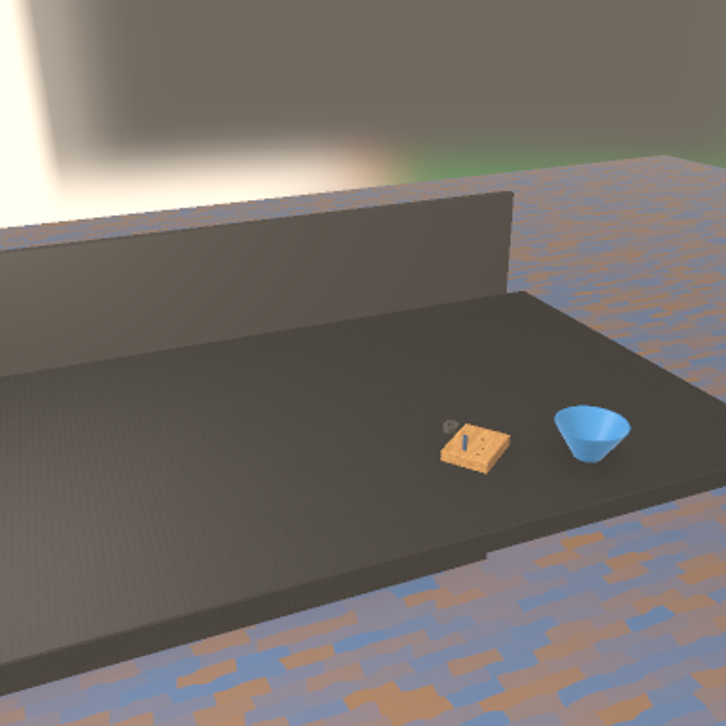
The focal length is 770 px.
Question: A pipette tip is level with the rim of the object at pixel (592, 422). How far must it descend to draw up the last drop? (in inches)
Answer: 1.5 in

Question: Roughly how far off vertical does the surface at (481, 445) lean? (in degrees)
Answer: 90°

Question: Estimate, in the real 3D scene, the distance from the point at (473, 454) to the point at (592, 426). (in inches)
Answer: 6.6 in

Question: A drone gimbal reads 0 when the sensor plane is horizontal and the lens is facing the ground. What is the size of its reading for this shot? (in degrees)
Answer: 65°

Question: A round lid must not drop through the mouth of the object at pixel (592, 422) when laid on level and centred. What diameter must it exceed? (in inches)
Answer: 3.4 in

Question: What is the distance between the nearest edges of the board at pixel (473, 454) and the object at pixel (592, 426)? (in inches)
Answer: 2.4 in

